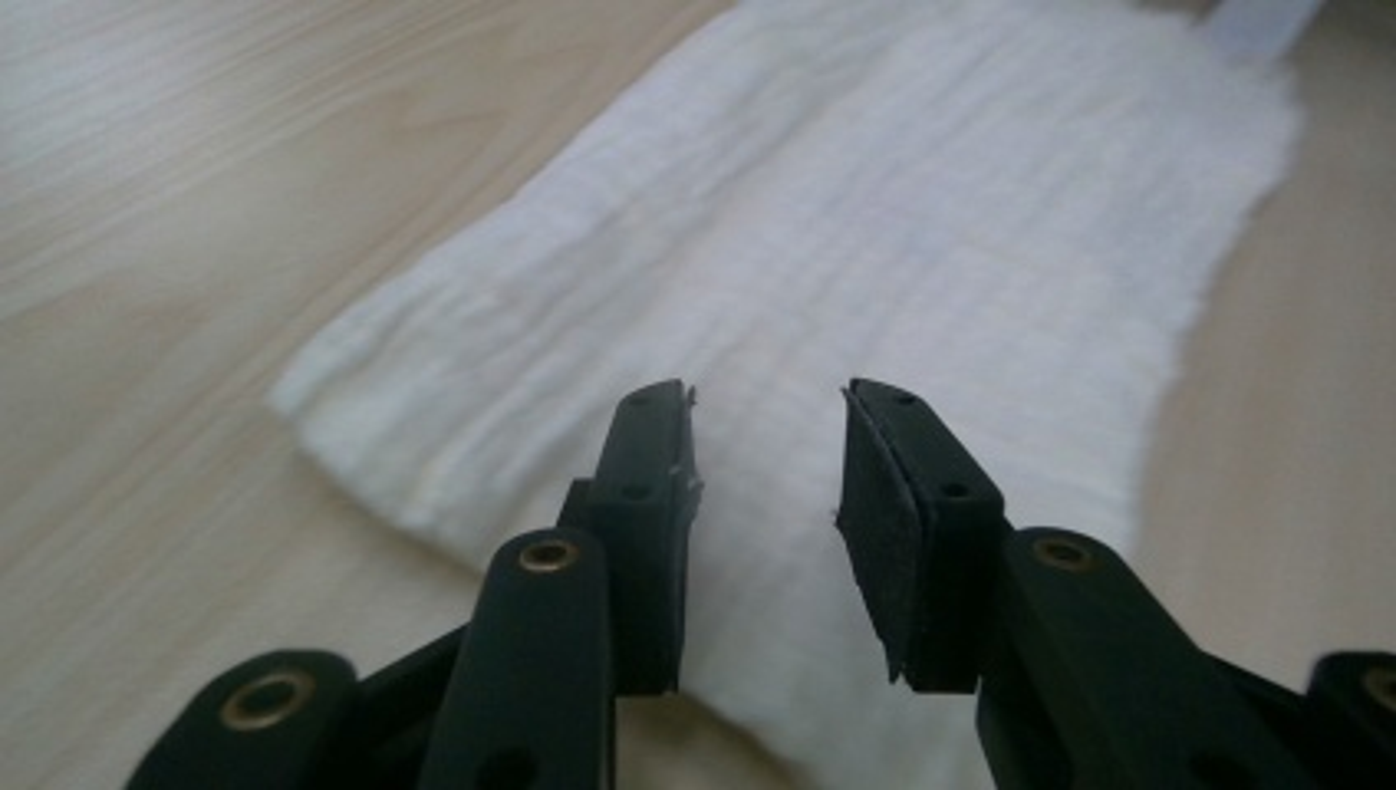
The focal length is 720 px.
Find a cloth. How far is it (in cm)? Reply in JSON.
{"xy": [923, 212], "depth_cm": 18.8}
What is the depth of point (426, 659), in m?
0.065
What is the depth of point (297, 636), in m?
0.112
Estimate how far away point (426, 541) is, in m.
0.123
